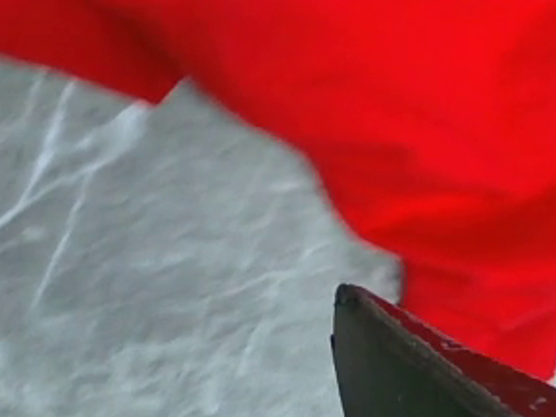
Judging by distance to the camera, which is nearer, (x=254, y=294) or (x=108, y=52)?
(x=108, y=52)

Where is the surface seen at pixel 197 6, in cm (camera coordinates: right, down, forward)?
(-2.7, -6.7, 24.8)

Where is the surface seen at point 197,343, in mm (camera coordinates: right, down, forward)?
(-36, 59, 328)

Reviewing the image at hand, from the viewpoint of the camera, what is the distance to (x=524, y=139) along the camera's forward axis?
0.35 meters

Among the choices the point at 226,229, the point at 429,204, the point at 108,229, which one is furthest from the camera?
the point at 429,204

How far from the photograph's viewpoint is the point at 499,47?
1.118 feet

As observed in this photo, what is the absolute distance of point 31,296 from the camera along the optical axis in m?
0.28

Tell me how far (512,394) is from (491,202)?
0.26 m

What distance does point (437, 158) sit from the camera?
1.015 ft

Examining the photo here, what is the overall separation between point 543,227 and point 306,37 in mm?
139

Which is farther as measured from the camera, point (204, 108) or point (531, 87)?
point (531, 87)

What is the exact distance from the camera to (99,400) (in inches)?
12.24

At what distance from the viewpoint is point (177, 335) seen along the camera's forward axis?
321 mm

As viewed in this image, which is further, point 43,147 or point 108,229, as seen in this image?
point 108,229

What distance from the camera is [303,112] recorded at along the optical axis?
0.908 ft

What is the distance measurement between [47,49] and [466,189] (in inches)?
7.14

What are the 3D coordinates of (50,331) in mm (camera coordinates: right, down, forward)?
(-90, 49, 290)

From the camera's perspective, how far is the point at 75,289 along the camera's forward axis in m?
0.29

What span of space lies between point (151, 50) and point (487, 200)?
162mm

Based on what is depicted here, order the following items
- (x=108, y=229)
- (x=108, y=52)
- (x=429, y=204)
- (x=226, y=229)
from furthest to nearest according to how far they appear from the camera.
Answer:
1. (x=429, y=204)
2. (x=226, y=229)
3. (x=108, y=229)
4. (x=108, y=52)

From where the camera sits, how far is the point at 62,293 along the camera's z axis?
0.29 metres

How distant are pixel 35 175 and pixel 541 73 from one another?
0.22m

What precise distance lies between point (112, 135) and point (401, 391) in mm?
190
